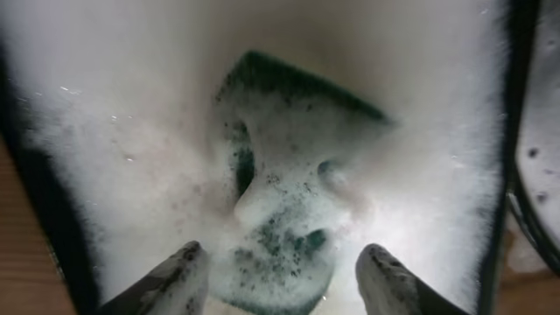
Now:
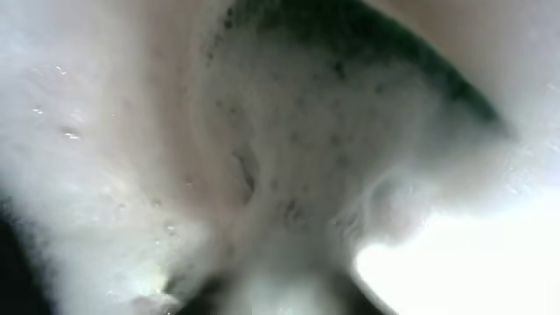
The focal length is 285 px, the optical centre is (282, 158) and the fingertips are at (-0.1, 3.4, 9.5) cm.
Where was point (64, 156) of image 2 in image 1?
[123, 174]
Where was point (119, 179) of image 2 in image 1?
[156, 191]
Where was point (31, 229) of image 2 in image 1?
[93, 229]
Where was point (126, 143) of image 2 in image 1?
[164, 166]
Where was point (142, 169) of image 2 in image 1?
[170, 184]
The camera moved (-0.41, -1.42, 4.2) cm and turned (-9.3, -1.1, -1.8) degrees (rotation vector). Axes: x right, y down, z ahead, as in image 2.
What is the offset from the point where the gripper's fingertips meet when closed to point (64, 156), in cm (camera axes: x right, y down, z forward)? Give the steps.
In image 1: (123, 174)
Lens distortion: small
Without the rotation = (123, 174) rotated by (9.3, 1.1, 1.8) degrees = (130, 123)
Parallax in x = 130 − 64 = 66 px
Pixels from centre = 130 − 282 = -152 px
Depth = (focal length × move right − pixels from centre × move ahead) ÷ parallax = (285 × (-0.41) − (-152) × 4.2) ÷ 66 = (-116.85 − (-638.4)) ÷ 66 = 521.55 ÷ 66 = 7.9 cm
Right of the camera = (x − centre x) × depth ÷ focal length = (64 − 282) × 7.9 ÷ 285 = -6.0 cm
Down from the camera = (y − centre y) × depth ÷ focal length = (156 − 158) × 7.9 ÷ 285 = -0.1 cm
From the fingertips = (right, down, depth) − fingertips = (-6.0, -0.1, 7.9) − (-0.1, 3.4, 9.5) = (-5.9, -3.5, -1.6) cm
Between the fingers? no
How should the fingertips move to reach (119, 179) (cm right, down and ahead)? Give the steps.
In image 1: (156, 191)
Lens distortion: small
Without the rotation = (156, 191) rotated by (9.3, 1.1, 1.8) degrees = (163, 141)
Parallax in x = 163 − 119 = 44 px
Pixels from centre = 163 − 282 = -119 px
Depth = (focal length × move right − pixels from centre × move ahead) ÷ parallax = (285 × (-0.41) − (-119) × 4.2) ÷ 44 = (-116.85 − (-499.8)) ÷ 44 = 382.95 ÷ 44 = 8.7 cm
Right of the camera = (x − centre x) × depth ÷ focal length = (119 − 282) × 8.7 ÷ 285 = -5.0 cm
Down from the camera = (y − centre y) × depth ÷ focal length = (179 − 158) × 8.7 ÷ 285 = 0.6 cm
From the fingertips = (right, down, depth) − fingertips = (-5.0, 0.6, 8.7) − (-0.1, 3.4, 9.5) = (-4.9, -2.8, -0.8) cm
Between the fingers? no
